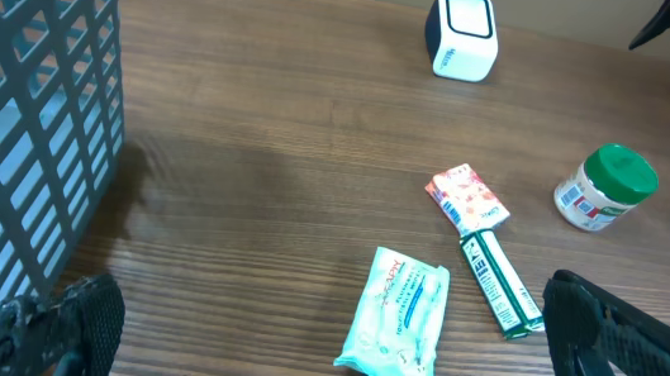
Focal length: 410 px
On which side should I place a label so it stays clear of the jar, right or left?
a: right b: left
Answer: b
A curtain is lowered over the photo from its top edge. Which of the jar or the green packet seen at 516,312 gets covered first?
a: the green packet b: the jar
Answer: b
